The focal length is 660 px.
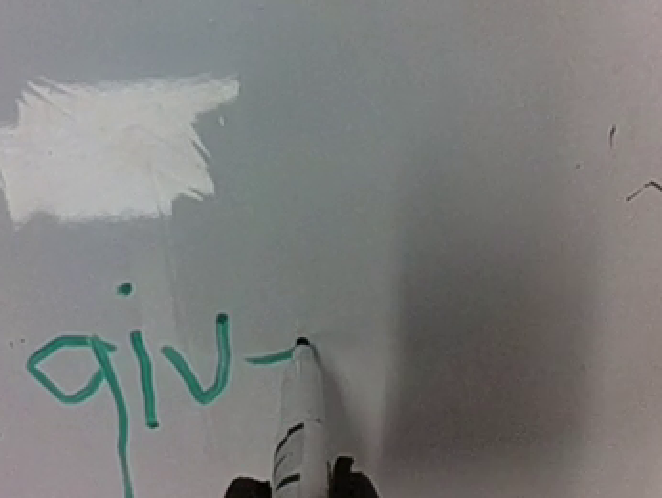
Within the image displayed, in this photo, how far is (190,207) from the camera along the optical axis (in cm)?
13.4

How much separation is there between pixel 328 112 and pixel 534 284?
60 mm

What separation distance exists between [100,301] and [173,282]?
0.017 metres

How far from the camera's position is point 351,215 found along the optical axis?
0.137 m

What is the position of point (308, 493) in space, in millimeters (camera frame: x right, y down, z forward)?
(-3, 33, 86)

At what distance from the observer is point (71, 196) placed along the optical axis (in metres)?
0.132

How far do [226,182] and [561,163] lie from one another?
0.234 ft

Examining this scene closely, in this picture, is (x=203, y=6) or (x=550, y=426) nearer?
(x=203, y=6)

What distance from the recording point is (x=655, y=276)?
0.477 feet

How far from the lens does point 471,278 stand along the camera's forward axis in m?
0.142

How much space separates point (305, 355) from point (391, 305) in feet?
0.071

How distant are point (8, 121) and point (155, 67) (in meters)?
0.035

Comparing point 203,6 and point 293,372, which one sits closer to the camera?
point 203,6

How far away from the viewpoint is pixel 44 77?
0.125m

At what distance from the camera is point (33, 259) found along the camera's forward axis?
136mm

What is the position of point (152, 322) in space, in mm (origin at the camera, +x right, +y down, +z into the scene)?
(-39, 17, 141)

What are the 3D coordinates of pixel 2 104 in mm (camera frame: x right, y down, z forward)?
(-70, -30, 126)

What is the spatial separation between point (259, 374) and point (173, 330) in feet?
0.071

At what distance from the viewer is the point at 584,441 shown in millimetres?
157

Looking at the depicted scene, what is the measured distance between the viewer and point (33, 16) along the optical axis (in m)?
0.121
